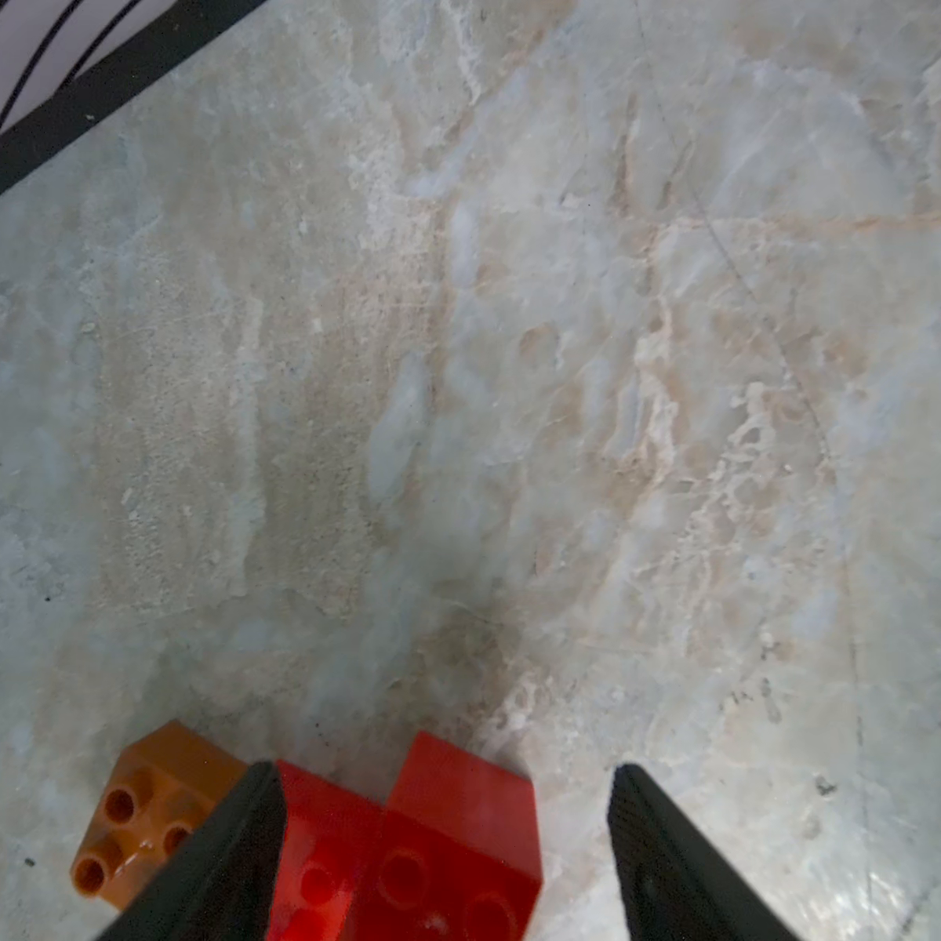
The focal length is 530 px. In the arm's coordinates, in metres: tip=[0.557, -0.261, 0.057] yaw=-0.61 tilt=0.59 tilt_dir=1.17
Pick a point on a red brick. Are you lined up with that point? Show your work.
Red brick: at (433, 863)
Going straight down, the gripper lands at: (468, 705)
Offset right in the image ~ -0.003 m
Offset up in the image ~ -0.017 m
Image right, in the arm's axes = (cos(yaw), sin(yaw)) = (cos(-0.61), sin(-0.61)) = (0.820, -0.573)
Image up, in the arm's axes = (-sin(yaw), cos(yaw)) = (0.573, 0.820)
Move = offset right * image right + offset up * image up = -0.003 * (0.820, -0.573) + (-0.017) * (0.573, 0.820) = (-0.012, -0.012) m
New position = tip + move = (0.557, -0.261) + (-0.012, -0.012) = (0.545, -0.273) m
Length of the move = sqrt((-0.012)**2 + (-0.012)**2) = 0.017 m
Lined up (within 0.02 m)? 0.017 < 0.02, so yes
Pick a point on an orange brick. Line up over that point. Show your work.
Orange brick: at (141, 813)
Going straight down, the gripper lands at: (468, 705)
Offset right in the image ~ -0.076 m
Offset up in the image ~ -0.020 m
Image right, in the arm's axes = (cos(yaw), sin(yaw)) = (cos(-0.61), sin(-0.61)) = (0.820, -0.573)
Image up, in the arm's axes = (-sin(yaw), cos(yaw)) = (0.573, 0.820)
Move = offset right * image right + offset up * image up = -0.076 * (0.820, -0.573) + (-0.020) * (0.573, 0.820) = (-0.074, 0.027) m
New position = tip + move = (0.557, -0.261) + (-0.074, 0.027) = (0.483, -0.234) m
Length of the move = sqrt((-0.074)**2 + 0.027**2) = 0.079 m
Lined up already (within 0.02 m)? 0.079 >= 0.02, so no
